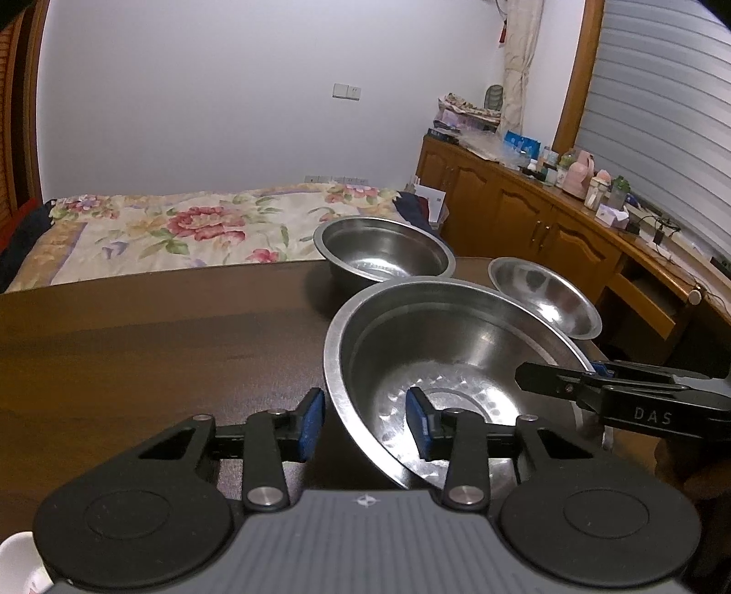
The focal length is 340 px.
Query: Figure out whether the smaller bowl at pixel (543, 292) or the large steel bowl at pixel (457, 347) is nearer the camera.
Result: Looking at the large steel bowl at pixel (457, 347) and the smaller bowl at pixel (543, 292), what sits nearer the lens is the large steel bowl.
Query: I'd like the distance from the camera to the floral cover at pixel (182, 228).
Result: The camera is separated from the floral cover at pixel (182, 228) by 35.6 inches.
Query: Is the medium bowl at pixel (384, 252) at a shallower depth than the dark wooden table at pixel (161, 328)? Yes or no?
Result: no
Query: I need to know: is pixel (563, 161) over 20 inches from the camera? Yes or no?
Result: yes
